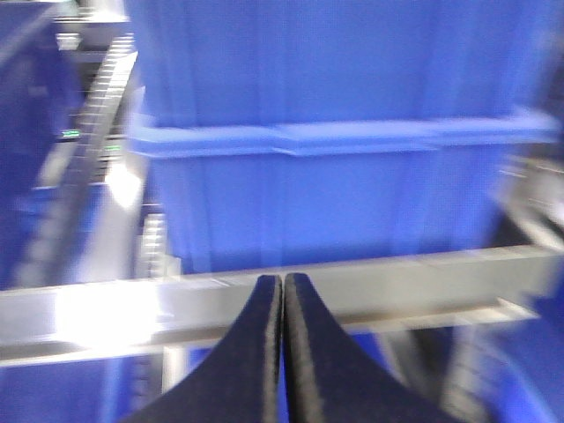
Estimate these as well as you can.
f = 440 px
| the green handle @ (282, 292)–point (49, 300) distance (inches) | Not in view |
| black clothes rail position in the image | No black clothes rail in this image |
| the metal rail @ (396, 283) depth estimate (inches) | 19 |
